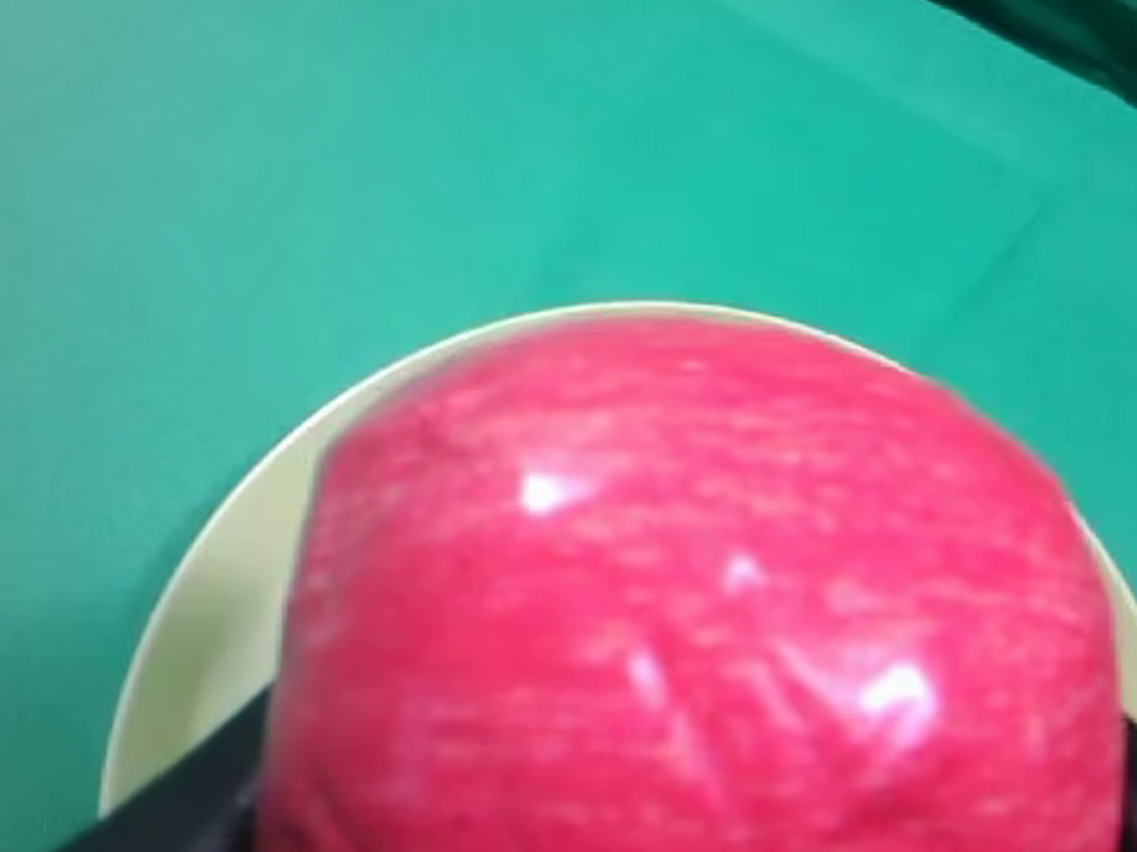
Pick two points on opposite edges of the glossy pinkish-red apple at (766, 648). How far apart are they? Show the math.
Actual size: about 6.1 cm
Edges: (285, 648), (1112, 648)
Apparent size = 1112 - 285 = 827 px
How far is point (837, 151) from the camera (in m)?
0.31
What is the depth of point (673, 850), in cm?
6.7
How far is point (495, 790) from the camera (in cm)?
6.8
